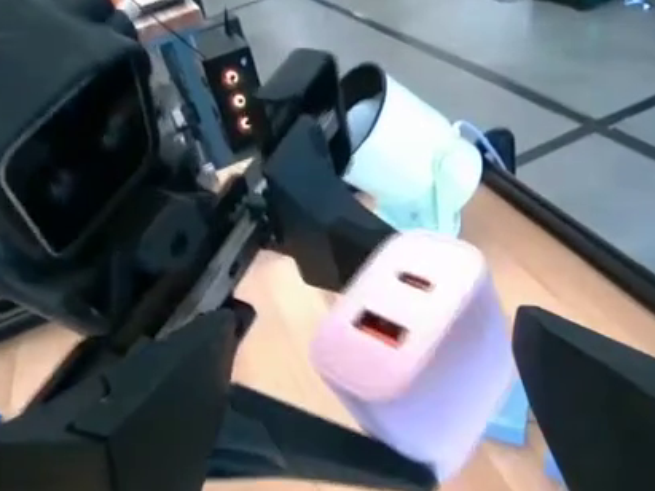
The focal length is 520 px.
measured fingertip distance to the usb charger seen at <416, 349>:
1cm
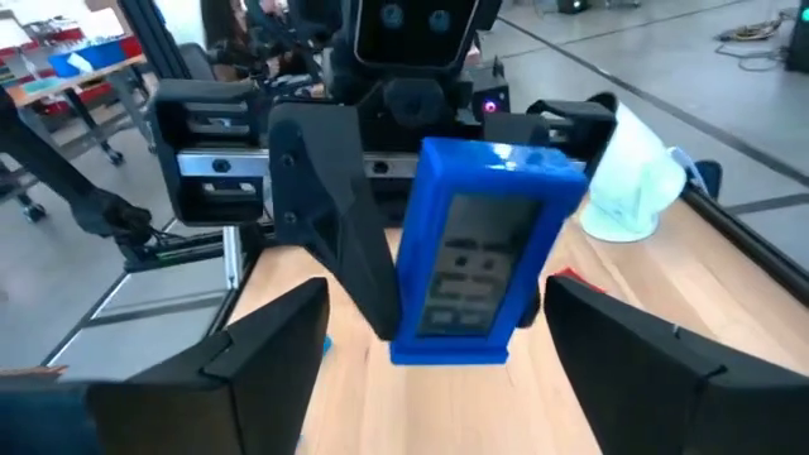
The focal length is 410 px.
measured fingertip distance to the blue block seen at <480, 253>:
2cm
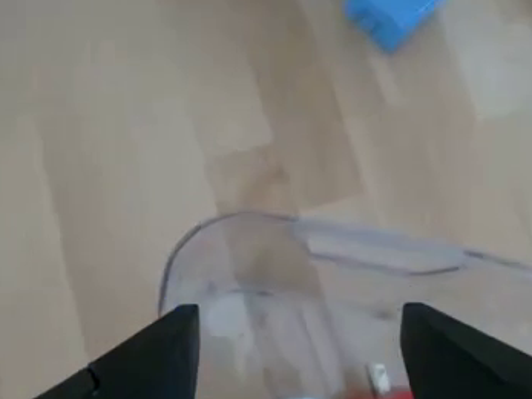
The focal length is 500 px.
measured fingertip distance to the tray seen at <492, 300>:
24cm
